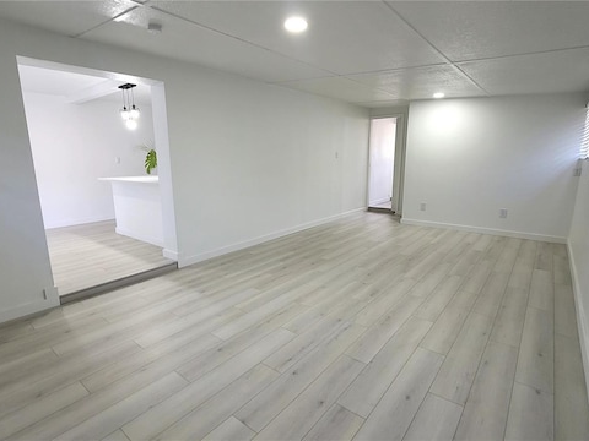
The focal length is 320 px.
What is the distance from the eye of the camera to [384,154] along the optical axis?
890cm

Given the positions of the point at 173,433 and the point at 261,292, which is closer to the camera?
the point at 173,433

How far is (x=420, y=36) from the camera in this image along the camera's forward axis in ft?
8.66

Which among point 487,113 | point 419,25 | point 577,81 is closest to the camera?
point 419,25

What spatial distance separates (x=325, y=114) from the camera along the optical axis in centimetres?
600

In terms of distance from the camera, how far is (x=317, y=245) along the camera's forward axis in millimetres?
4861

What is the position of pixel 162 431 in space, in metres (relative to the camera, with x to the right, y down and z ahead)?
(-0.66, 1.05, 1.57)

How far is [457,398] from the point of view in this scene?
1851 millimetres

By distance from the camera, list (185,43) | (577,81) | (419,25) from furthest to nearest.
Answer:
(577,81), (185,43), (419,25)

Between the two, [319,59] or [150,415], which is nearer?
[150,415]

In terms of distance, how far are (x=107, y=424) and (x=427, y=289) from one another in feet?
9.42

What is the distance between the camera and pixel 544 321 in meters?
2.72

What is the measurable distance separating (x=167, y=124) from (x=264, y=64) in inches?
50.1

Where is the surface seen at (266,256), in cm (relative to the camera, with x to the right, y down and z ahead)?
(-38, 49, 430)

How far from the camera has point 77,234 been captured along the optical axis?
5469mm

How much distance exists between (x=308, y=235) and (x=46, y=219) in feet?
16.4

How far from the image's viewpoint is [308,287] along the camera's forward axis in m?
3.32

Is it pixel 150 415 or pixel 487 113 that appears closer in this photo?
pixel 150 415

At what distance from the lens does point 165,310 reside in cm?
279

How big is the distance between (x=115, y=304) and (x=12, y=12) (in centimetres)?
240

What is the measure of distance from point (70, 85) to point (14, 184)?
3550 mm

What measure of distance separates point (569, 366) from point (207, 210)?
3618 mm

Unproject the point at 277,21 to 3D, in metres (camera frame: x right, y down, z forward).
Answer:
(-0.13, -1.47, 2.37)
